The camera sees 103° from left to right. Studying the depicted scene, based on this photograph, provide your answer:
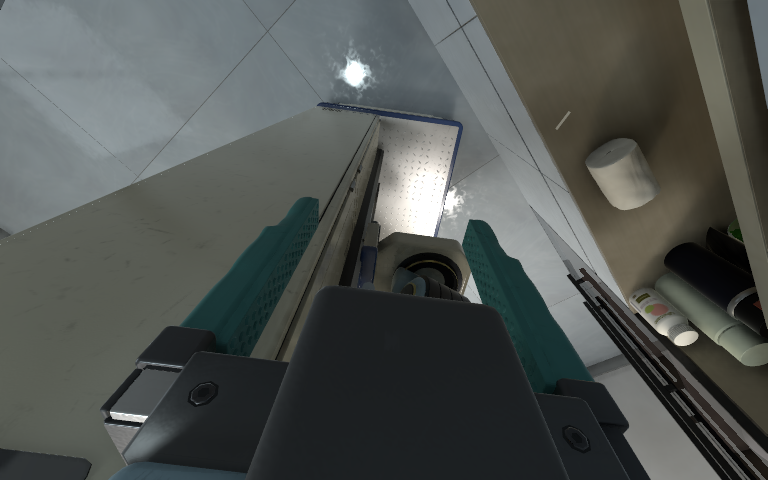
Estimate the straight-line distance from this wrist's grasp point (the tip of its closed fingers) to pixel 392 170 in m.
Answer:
1.191

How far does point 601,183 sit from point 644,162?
0.232 feet

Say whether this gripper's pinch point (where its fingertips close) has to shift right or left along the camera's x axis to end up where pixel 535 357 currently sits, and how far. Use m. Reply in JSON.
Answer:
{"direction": "right", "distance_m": 0.038}

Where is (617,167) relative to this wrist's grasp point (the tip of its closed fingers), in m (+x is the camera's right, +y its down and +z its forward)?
(0.418, -0.121, 0.384)

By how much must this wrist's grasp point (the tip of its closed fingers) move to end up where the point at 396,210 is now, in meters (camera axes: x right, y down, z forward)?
(0.053, -0.127, 1.244)

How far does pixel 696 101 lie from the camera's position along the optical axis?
563 mm

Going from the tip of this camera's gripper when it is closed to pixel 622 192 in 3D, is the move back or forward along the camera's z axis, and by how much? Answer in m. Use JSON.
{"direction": "forward", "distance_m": 0.410}

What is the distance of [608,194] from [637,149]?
95mm

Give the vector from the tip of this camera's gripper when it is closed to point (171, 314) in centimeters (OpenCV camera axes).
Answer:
(-14.4, 5.8, 3.1)

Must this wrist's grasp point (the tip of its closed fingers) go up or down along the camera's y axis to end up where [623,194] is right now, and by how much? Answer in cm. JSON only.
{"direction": "up", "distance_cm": 7.7}

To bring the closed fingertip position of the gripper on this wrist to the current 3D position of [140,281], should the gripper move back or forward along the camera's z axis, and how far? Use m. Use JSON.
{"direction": "forward", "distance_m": 0.054}

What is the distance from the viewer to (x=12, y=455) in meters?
0.125

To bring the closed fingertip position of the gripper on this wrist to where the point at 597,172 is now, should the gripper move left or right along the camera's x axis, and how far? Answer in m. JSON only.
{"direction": "right", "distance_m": 0.400}

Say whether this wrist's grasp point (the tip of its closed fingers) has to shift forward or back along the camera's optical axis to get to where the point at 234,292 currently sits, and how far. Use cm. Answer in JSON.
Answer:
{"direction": "back", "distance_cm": 7.7}

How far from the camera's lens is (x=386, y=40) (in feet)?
4.029

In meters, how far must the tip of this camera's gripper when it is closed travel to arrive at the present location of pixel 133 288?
0.193

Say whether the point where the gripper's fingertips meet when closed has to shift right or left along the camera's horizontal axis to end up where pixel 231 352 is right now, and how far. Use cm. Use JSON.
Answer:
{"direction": "left", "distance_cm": 4.4}

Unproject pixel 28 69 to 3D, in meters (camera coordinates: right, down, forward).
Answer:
(-1.562, -0.749, 1.341)

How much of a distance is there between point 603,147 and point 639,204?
0.421 feet

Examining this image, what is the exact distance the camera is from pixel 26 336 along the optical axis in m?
0.173
